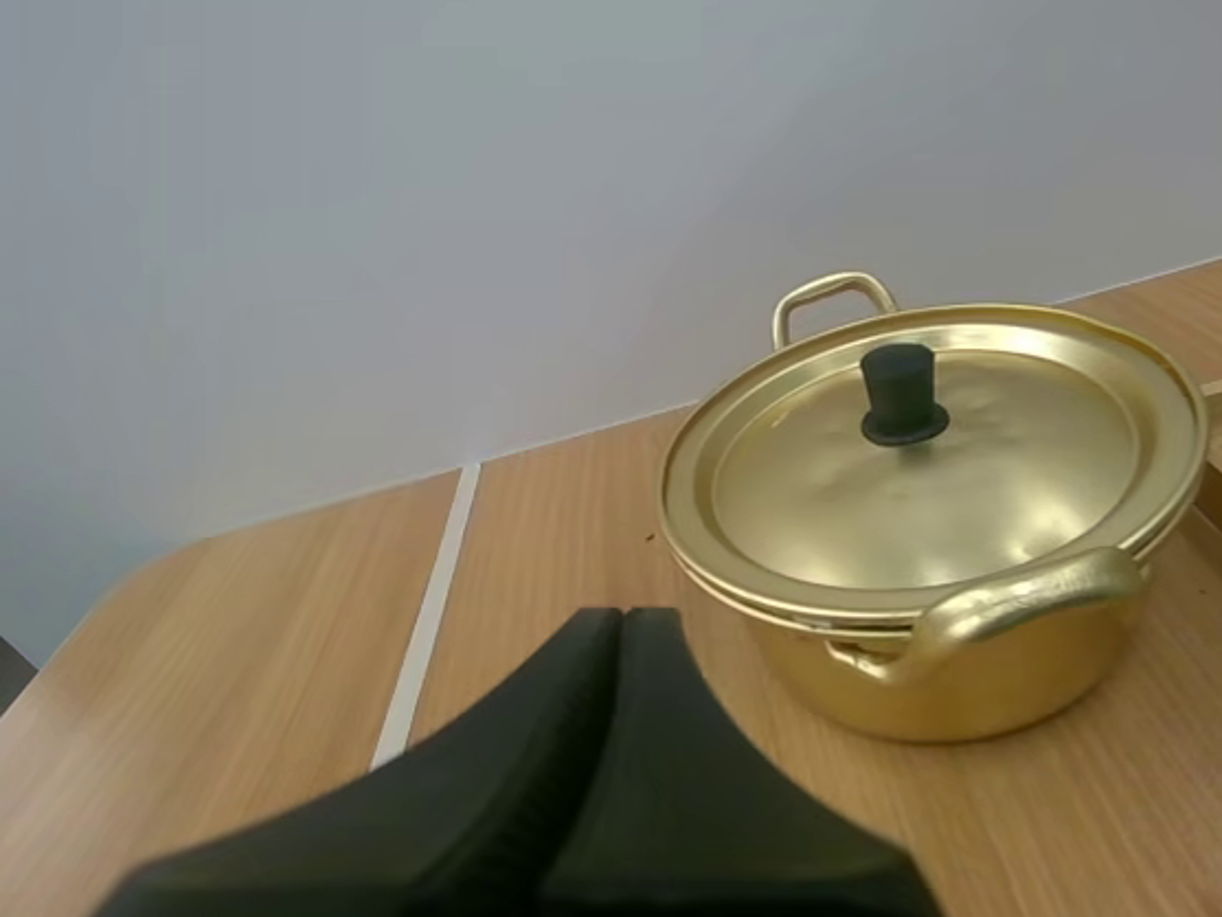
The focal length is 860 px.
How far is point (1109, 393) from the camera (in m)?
0.266
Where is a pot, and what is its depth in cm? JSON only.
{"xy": [933, 496], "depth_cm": 23.8}
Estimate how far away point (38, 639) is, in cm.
51.8
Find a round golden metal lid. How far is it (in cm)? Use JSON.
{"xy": [1069, 453], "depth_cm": 24.2}
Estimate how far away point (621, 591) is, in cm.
35.8
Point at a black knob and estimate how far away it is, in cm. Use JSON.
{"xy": [900, 371], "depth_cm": 25.3}
